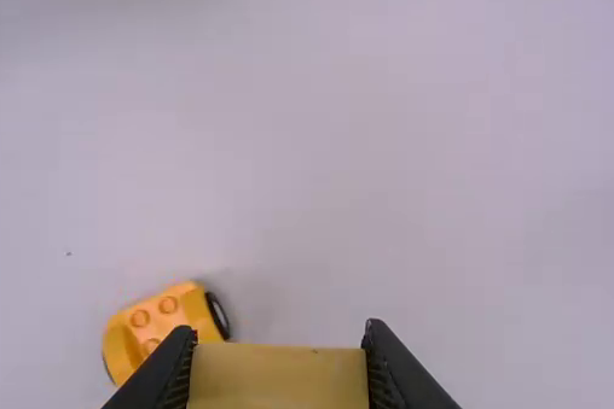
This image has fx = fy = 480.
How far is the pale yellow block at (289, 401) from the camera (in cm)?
8.3
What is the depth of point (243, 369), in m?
0.09
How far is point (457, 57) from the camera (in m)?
0.28
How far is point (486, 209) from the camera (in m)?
0.27
